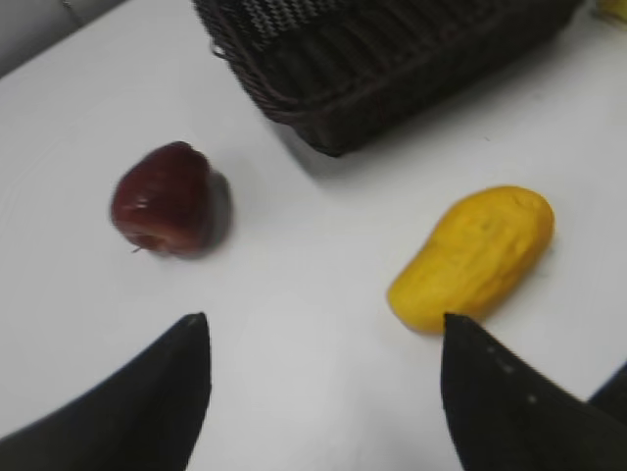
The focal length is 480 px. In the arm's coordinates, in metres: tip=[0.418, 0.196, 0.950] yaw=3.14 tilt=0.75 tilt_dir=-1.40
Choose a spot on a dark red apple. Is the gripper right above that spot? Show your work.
Dark red apple: at (168, 199)
Spot straight below the gripper: (367, 388)
Gap right in the image ≈ -0.128 m
Gap up in the image ≈ 0.118 m
Image right, in the arm's axes = (cos(yaw), sin(yaw)) = (cos(3.14), sin(3.14)) = (-1.000, 0.002)
Image up, in the arm's axes = (-sin(yaw), cos(yaw)) = (-0.002, -1.000)
Move = gap right × image right + gap up × image up = -0.128 × (-1.000, 0.002) + 0.118 × (-0.002, -1.000) = (0.128, -0.118) m
Target = tip + move = (0.418, 0.196) + (0.128, -0.118) = (0.546, 0.078) m
Distance to move = √(0.128² + (-0.118)²) = 0.174 m
Lined up (within 0.02 m)? 0.174 ≥ 0.02, so no
